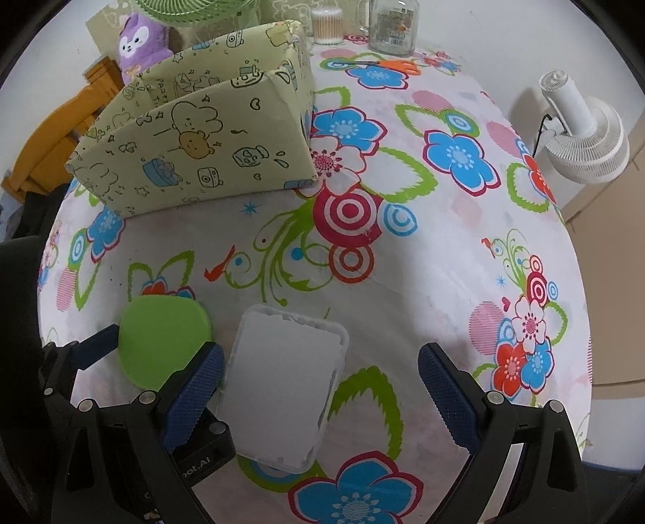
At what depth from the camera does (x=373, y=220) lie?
172mm

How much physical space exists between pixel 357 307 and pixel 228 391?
91mm

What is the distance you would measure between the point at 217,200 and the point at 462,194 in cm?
20.6

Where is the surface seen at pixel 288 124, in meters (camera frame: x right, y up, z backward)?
(-0.018, 0.085, -0.120)

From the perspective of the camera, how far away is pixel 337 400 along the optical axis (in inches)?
5.34

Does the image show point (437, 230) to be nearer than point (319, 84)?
Yes

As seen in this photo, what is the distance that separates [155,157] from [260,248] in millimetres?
102

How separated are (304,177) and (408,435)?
0.18 m

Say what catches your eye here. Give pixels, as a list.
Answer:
- wooden chair (56, 133)
- clear plastic container (281, 386)

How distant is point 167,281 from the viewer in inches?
6.66

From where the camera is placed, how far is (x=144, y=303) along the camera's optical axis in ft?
0.52

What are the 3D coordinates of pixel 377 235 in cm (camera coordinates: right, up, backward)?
(3.9, 2.8, -16.8)

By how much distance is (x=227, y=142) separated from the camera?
5.00 inches

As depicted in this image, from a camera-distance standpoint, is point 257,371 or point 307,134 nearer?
point 257,371

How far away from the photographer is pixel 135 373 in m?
0.14

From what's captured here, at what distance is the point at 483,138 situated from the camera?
0.20 metres

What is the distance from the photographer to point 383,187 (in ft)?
0.59

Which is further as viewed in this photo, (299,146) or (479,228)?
(479,228)
